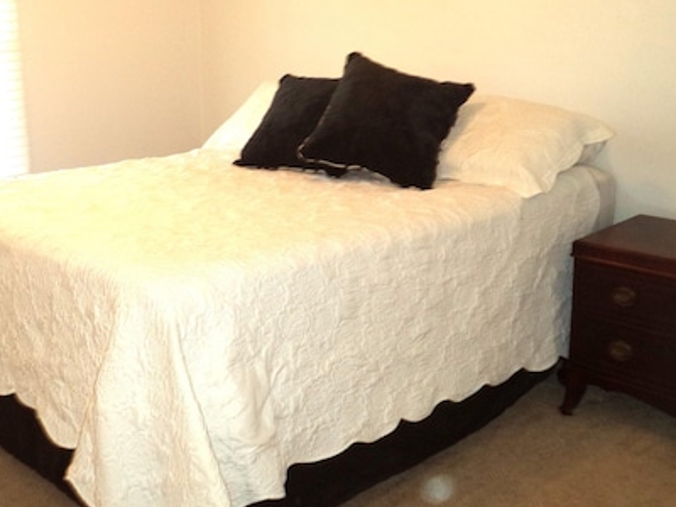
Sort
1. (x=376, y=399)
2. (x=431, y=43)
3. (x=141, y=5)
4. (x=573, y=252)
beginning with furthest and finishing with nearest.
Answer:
(x=141, y=5) → (x=431, y=43) → (x=573, y=252) → (x=376, y=399)

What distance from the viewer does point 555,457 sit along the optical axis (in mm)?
2419

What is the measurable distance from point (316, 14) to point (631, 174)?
66.0 inches

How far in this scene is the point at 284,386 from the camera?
1860mm

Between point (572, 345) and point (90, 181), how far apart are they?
1.68 meters

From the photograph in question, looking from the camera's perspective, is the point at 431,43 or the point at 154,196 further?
the point at 431,43

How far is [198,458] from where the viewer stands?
1612 millimetres

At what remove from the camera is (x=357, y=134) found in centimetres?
266

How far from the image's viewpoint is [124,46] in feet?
13.3

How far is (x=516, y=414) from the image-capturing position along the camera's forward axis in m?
2.66

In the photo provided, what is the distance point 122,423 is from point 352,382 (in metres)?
0.60

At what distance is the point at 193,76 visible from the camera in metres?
4.42

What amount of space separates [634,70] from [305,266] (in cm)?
160

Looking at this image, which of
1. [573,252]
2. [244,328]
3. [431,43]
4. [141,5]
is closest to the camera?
[244,328]

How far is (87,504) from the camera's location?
5.88 ft

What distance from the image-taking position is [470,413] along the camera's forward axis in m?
2.45

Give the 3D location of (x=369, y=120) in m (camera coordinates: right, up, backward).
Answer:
(0.10, 0.45, -2.67)

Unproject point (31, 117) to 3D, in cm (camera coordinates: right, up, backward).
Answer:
(-151, 67, -376)

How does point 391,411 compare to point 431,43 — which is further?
point 431,43

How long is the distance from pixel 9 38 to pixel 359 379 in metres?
2.61

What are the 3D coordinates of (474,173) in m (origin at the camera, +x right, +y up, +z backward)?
(0.44, 0.26, -2.62)

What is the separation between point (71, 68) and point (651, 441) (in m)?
3.05

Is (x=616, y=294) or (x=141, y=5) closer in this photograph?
(x=616, y=294)
